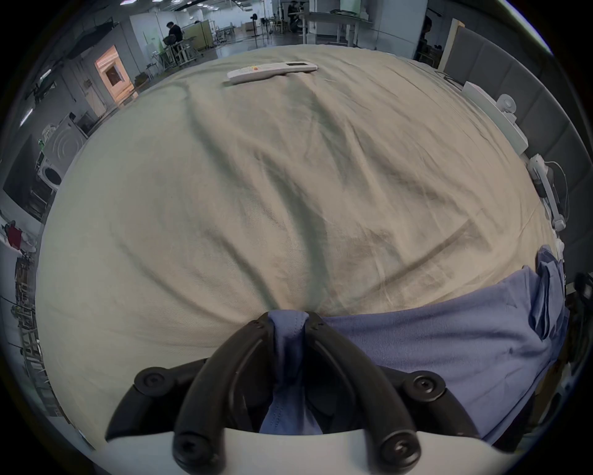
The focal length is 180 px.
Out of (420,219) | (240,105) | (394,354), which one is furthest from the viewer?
(240,105)

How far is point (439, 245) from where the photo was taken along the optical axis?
9.9 centimetres

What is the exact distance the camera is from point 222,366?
5.3 cm

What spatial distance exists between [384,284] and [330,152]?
104 mm

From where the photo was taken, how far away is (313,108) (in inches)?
6.03

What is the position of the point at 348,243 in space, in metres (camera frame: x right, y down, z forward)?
(0.031, 0.003, 0.101)

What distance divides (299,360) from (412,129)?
243 millimetres

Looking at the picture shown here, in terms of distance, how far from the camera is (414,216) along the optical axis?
10.7cm

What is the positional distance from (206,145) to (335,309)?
17.2 cm

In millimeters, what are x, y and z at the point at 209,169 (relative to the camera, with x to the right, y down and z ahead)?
(-71, -55, 124)

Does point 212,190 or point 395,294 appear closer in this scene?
point 395,294

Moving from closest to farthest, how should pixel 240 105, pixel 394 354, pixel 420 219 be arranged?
pixel 394 354
pixel 420 219
pixel 240 105

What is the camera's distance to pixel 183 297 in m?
0.090

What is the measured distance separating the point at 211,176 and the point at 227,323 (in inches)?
4.21

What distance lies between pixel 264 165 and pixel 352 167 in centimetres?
6.7

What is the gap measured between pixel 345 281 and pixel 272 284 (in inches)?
1.59

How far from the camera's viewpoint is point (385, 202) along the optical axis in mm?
111

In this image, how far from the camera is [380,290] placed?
0.298ft

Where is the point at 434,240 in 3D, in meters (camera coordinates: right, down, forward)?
(0.098, 0.002, 0.101)

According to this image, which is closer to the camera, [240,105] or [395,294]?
[395,294]

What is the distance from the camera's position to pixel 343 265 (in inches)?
3.79

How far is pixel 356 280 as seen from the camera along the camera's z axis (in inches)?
3.67

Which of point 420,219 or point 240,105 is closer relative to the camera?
point 420,219
